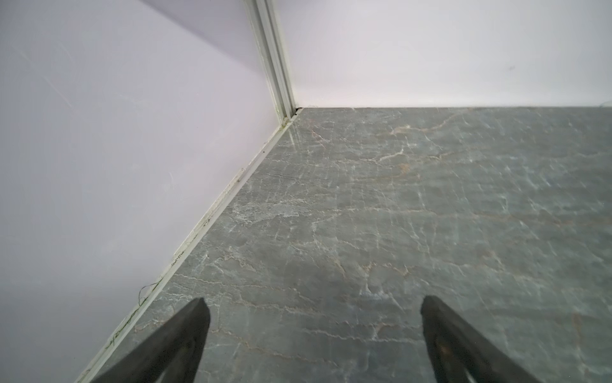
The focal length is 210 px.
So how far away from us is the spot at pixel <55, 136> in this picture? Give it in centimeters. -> Approx. 20.3 cm
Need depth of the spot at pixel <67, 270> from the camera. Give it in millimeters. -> Approx. 220 mm
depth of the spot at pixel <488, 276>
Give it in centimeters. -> Approx. 18.0 cm
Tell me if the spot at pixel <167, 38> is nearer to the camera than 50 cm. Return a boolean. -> True
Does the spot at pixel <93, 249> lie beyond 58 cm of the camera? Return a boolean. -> False
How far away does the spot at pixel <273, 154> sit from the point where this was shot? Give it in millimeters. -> Approx. 369 mm
